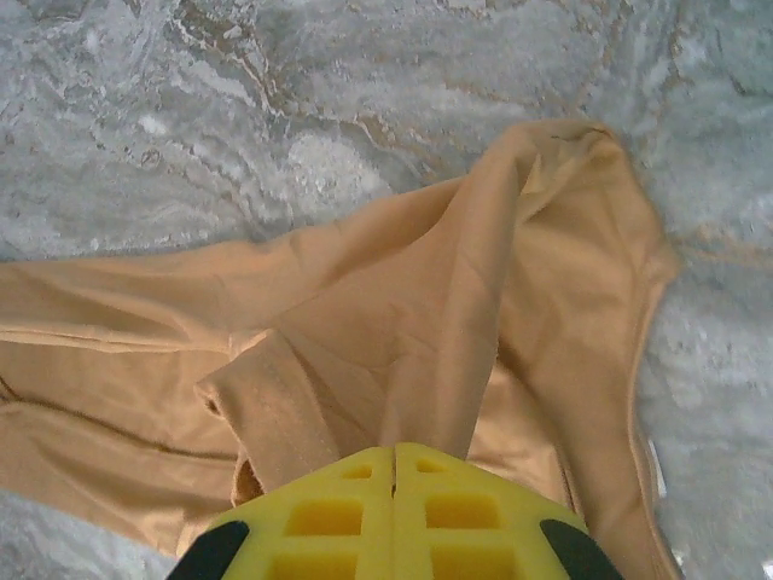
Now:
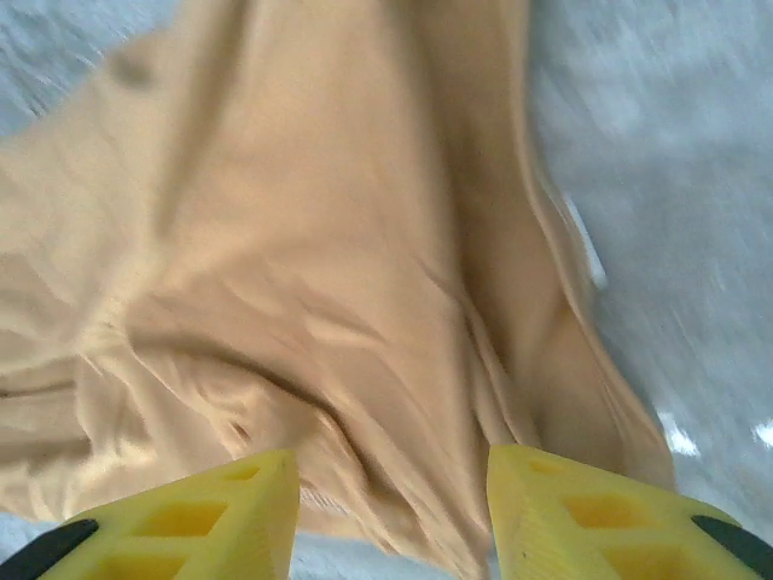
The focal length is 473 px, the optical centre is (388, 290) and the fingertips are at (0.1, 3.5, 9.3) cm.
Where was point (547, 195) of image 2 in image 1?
[639, 436]
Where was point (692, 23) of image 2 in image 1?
[739, 357]
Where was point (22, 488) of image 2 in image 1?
[172, 528]
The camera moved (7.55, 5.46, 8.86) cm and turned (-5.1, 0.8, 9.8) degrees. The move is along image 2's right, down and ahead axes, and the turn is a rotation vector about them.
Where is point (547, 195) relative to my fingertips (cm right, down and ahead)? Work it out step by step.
Match in image 1: (639, 436)
Lens distortion: small
With the camera's turn undone = (639, 436) rotated by (5.1, -0.8, -9.8) degrees = (643, 348)
Disparity in y = 348 - 195 = 153 px
Pixels from centre = 348 - 290 = 58 px
Depth = (focal length * move down - pixels from centre * move ahead) / disparity = (473 * 5.46 - 58 * 8.86) / 153 = (2582.58 - 513.88) / 153 = 2068.7 / 153 = 13.5 cm
Right of the camera = (x - centre x) * depth / focal length = (547 - 388) * 13.5 / 473 = 4.5 cm
Down from the camera = (y - centre y) * depth / focal length = (195 - 290) * 13.5 / 473 = -2.7 cm
From the fingertips = (right, down, depth) - fingertips = (4.5, -2.7, 13.5) - (0.1, 3.5, 9.3) = (4.4, -6.2, 4.2) cm
Between the fingers? no
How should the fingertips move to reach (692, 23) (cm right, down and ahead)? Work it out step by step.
Match in image 1: (739, 357)
Lens distortion: small
With the camera's turn undone = (739, 357) rotated by (5.1, -0.8, -9.8) degrees = (730, 255)
Disparity in y = 255 - 23 = 232 px
Pixels from centre = 255 - 290 = -35 px
Depth = (focal length * move down - pixels from centre * move ahead) / disparity = (473 * 5.46 - (-35) * 8.86) / 232 = (2582.58 - (-310.1)) / 232 = 2892.68 / 232 = 12.5 cm
Right of the camera ~ 8.2 cm
Down from the camera ~ -7.1 cm
From the fingertips = (right, down, depth) - fingertips = (8.2, -7.1, 12.5) - (0.1, 3.5, 9.3) = (8.1, -10.6, 3.2) cm
Between the fingers? no
